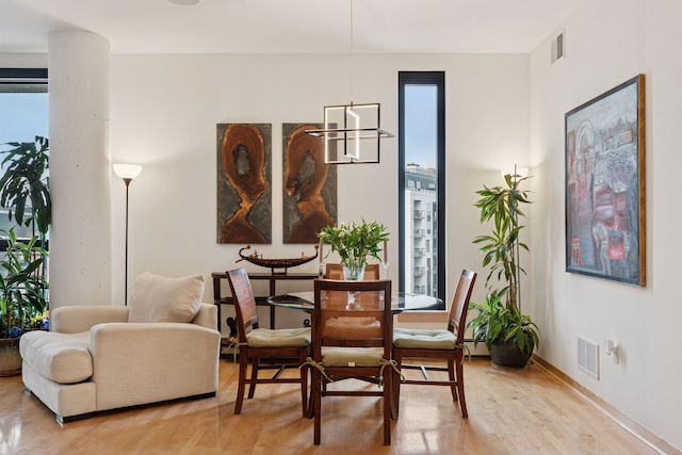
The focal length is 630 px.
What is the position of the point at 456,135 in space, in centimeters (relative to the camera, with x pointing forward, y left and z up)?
(605, -111, 88)

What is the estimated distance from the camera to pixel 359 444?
3.52m

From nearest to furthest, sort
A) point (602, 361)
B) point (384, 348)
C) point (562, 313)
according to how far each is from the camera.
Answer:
point (384, 348) < point (602, 361) < point (562, 313)

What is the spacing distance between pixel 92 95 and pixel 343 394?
349cm

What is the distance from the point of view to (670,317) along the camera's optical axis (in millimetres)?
3395

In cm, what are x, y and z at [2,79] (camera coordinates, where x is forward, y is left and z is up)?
(613, 328, 144)

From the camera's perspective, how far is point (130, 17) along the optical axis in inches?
198

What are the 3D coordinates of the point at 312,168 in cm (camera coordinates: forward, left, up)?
(606, 27, 56)

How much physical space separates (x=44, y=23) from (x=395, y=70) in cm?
309

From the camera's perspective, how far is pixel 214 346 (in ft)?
14.8

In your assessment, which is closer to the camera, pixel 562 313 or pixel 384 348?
pixel 384 348

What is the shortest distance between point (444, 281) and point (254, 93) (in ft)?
8.46

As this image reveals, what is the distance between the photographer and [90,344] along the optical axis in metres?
4.09

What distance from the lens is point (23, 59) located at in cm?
609

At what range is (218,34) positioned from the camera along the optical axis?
5.47m

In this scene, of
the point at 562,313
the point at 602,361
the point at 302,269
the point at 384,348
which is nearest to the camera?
the point at 384,348

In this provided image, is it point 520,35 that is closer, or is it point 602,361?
point 602,361

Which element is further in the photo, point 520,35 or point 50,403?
point 520,35

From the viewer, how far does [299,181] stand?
6.06 m

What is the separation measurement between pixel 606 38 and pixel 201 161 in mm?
3691

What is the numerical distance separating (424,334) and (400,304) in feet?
1.03

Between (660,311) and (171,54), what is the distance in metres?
4.77

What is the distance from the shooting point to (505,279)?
5.98m
